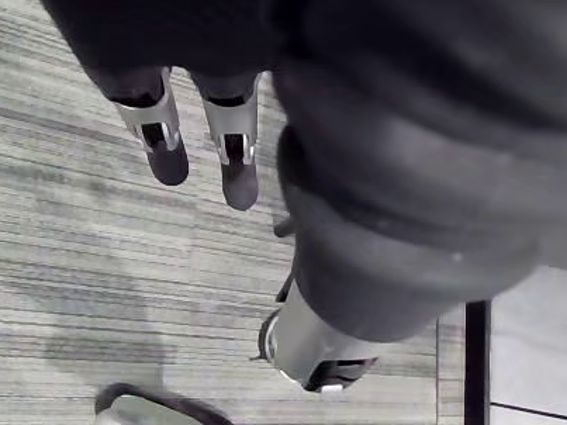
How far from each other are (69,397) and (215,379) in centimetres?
17.5

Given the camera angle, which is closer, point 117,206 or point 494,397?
point 117,206

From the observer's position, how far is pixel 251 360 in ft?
1.92

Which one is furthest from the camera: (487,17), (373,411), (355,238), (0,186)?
(373,411)

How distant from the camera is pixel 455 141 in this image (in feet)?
0.17

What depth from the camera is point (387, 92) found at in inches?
1.99

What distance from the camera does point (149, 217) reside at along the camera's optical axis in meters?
0.57

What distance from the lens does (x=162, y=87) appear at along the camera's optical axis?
138 millimetres

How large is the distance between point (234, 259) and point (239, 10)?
55.8 centimetres

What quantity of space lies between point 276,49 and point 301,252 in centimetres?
3.6

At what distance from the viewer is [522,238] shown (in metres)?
0.06

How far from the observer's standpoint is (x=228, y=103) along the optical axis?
153 millimetres

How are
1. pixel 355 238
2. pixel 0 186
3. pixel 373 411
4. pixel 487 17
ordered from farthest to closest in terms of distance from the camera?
pixel 373 411
pixel 0 186
pixel 355 238
pixel 487 17

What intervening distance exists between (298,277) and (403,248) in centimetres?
3.0

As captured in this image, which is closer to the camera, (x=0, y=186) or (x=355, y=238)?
(x=355, y=238)

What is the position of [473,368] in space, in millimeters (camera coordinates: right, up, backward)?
(363, -296, -779)

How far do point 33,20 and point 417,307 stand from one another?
0.65 metres

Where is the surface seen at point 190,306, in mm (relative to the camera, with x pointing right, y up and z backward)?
(-124, -126, -566)

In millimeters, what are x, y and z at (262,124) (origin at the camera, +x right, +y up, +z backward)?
(-31, 135, -679)

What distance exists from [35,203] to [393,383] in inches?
23.48

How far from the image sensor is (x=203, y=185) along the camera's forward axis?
61.3 cm

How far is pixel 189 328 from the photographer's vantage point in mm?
558

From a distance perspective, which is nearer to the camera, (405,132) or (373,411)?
(405,132)
